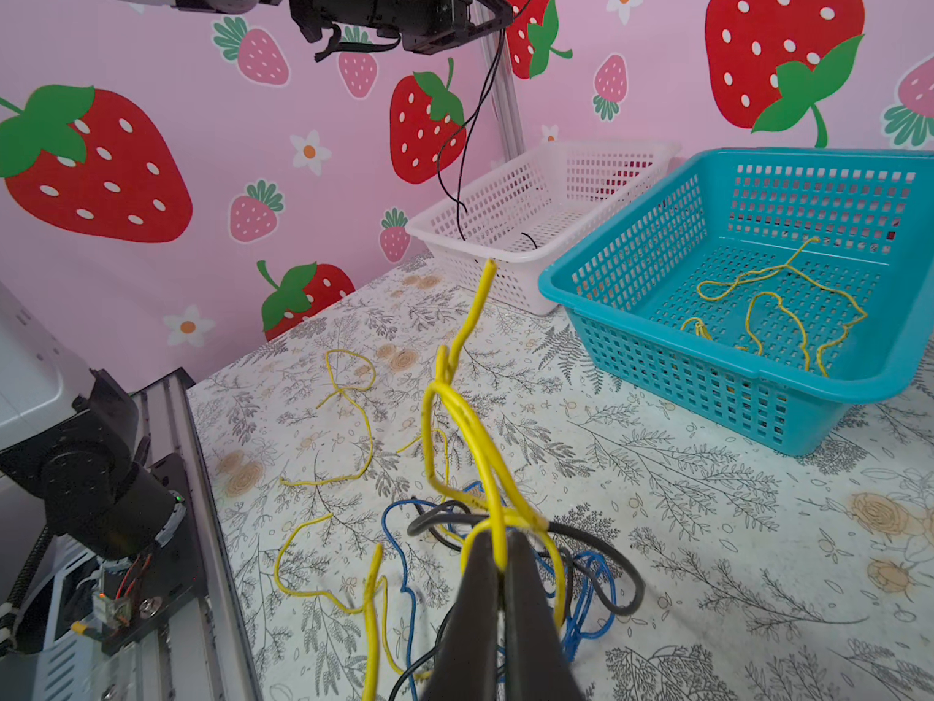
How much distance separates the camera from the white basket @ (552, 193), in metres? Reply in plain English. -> The white basket @ (552, 193) sits 0.760 metres from the camera.
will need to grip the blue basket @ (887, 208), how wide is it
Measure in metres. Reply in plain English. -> The blue basket @ (887, 208) is approximately 0.270 metres in width.
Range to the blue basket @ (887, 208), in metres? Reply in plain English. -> The camera is separated from the blue basket @ (887, 208) by 0.426 metres.
